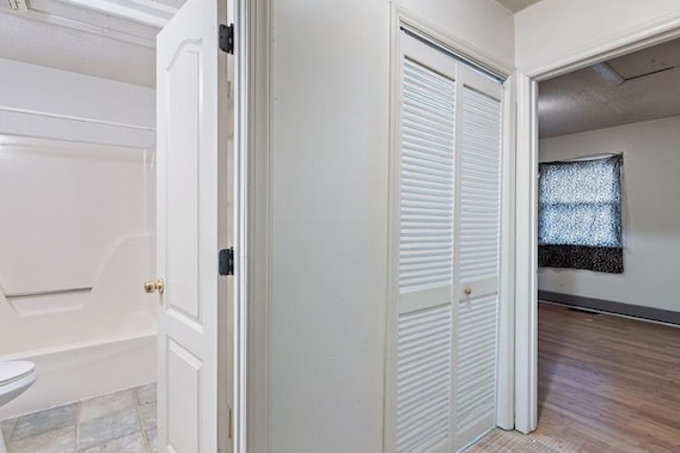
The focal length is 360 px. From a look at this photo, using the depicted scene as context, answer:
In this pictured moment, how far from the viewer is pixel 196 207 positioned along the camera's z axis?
1.33 meters

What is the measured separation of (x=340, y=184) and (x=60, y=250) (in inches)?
107

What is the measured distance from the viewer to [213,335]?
4.04 feet

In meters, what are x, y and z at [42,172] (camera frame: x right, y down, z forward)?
(-2.30, -0.42, 2.81)

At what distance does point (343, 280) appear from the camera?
1319 millimetres

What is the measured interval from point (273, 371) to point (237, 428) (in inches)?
8.2

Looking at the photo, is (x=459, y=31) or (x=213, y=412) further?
(x=459, y=31)

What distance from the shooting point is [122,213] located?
313cm

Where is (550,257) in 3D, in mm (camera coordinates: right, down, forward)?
(3039, 448, 5225)

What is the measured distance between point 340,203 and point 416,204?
43cm

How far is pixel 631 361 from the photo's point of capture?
3.10m

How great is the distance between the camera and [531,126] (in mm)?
1995

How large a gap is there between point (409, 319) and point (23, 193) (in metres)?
3.00

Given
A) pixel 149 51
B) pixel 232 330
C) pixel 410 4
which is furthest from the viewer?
pixel 149 51

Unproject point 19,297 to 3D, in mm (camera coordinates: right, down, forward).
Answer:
(-2379, 524, 2715)

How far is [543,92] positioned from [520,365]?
101 inches

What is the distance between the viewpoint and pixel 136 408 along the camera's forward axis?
231 centimetres

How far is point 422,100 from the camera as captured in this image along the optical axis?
5.23 ft

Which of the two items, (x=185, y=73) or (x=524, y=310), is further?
(x=524, y=310)

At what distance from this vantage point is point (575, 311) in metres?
4.82

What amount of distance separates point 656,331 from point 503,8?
395 centimetres

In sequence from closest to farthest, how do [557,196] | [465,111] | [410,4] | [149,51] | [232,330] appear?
1. [232,330]
2. [410,4]
3. [465,111]
4. [149,51]
5. [557,196]

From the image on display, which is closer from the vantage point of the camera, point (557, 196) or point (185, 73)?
point (185, 73)
